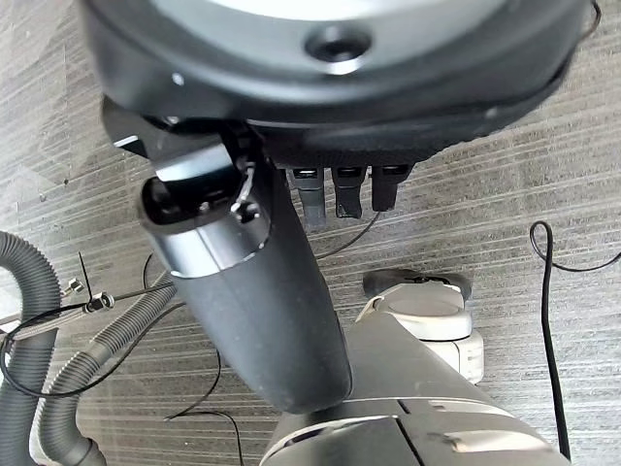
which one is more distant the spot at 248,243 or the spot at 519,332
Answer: the spot at 519,332
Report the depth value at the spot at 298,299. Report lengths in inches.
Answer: 3.2 in
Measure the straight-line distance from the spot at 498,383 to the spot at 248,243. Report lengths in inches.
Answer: 25.3 in
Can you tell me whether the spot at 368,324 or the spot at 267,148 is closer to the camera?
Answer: the spot at 267,148
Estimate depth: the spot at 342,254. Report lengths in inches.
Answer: 24.8 in
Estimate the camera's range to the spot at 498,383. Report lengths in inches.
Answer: 21.0 in
